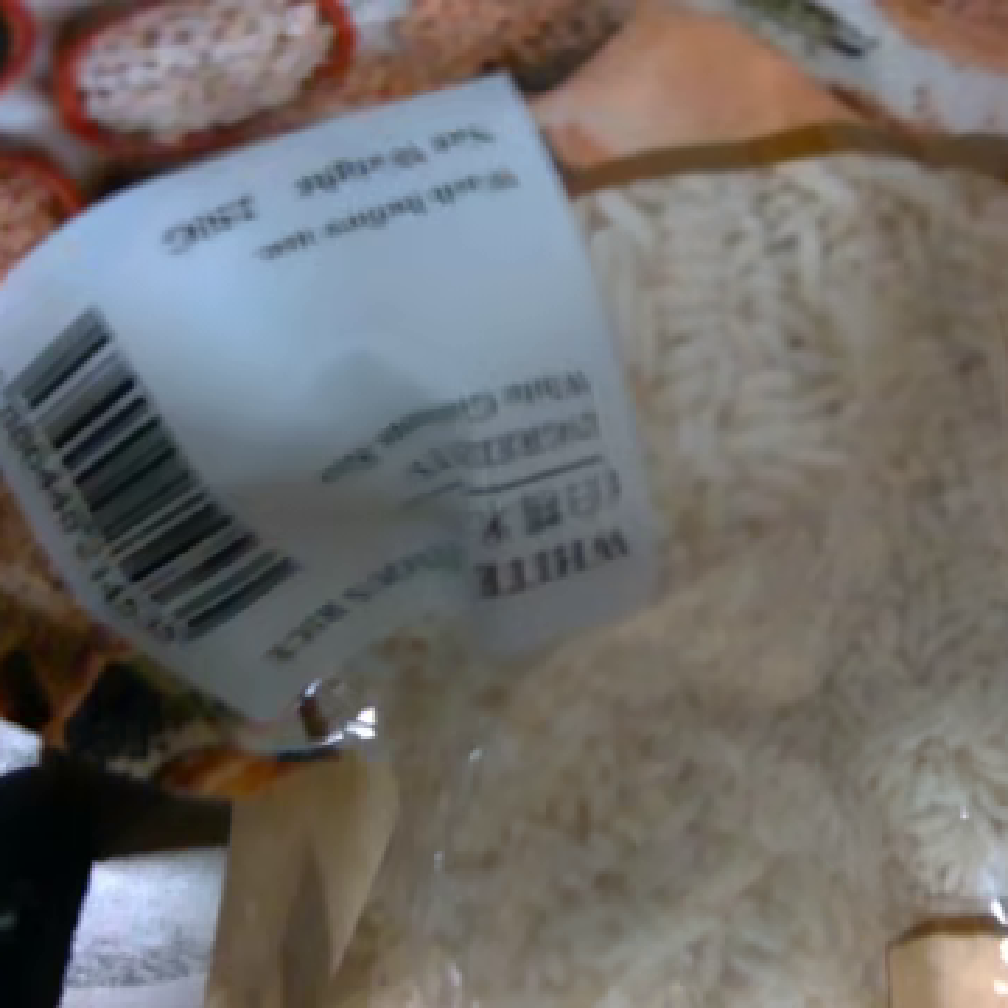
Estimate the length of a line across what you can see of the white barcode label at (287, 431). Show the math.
Actual size ≈ 4.5 cm
Edge pixels: (28, 518), (607, 325)
Size in the image = √((607 − 28)² + (518 − 325)²) = 610 px
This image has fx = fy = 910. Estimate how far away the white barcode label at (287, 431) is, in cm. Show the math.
Depth = focal length × actual size ÷ size in the image = 910 × 4.5 ÷ 610 = 6.7 cm
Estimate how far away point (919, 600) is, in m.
0.087
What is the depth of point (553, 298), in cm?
6.6
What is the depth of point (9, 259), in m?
0.061
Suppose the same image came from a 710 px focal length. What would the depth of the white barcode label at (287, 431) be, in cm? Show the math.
Depth = focal length × actual size ÷ size in the image = 710 × 4.5 ÷ 610 = 5.2 cm
